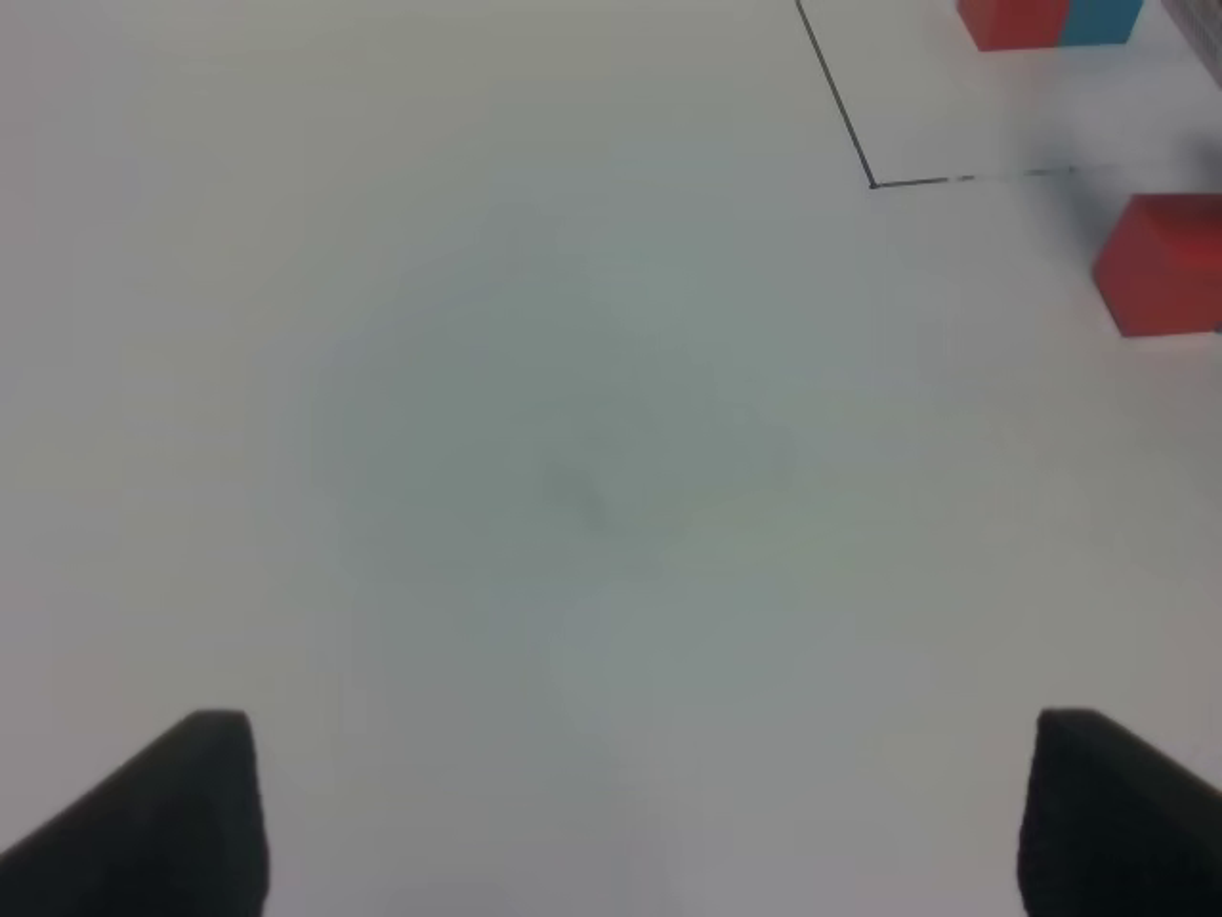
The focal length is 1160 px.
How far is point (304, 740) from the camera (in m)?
0.371
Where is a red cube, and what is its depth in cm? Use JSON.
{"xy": [1163, 266], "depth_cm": 45.7}
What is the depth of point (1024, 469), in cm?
43.7
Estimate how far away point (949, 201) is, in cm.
53.0
